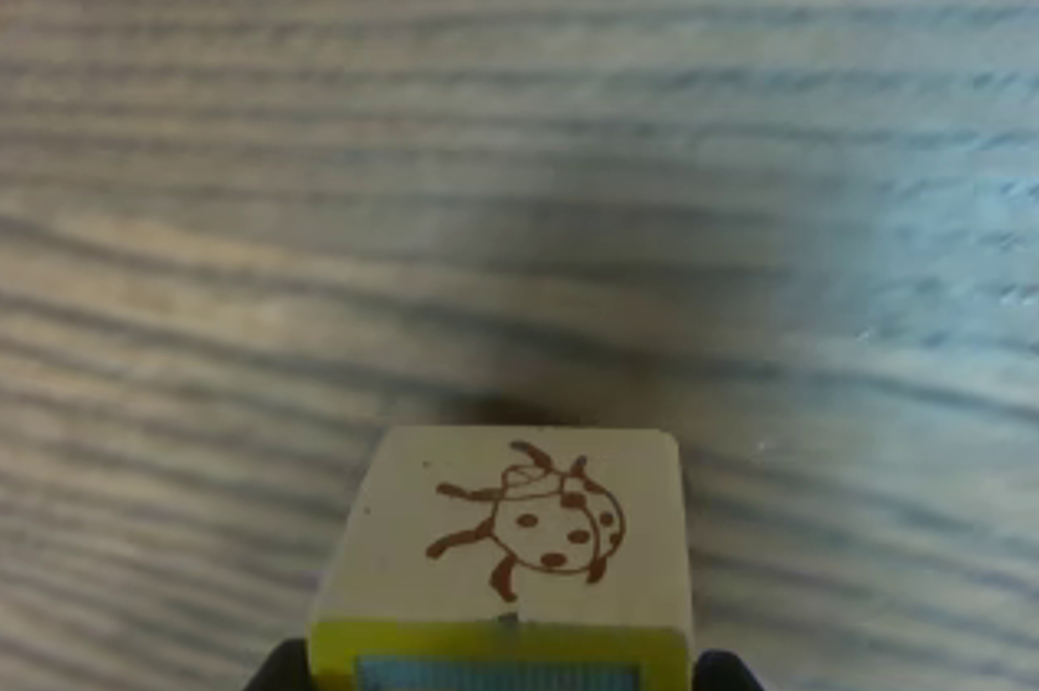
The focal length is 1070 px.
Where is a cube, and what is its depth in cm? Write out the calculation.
Position in the image: (499, 636)
Edges: (313, 663), (689, 663)
Size in the image = 689 − 313 = 376 px
Real size ≈ 2.9 cm
Distance from the camera = focal length × real size ÷ size in the image = 1070 × 2.9 ÷ 376 = 8.3 cm
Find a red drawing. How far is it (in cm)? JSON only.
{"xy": [558, 519], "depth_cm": 9.5}
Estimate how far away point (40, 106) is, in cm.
14.4
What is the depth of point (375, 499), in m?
0.099
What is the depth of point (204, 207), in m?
0.140
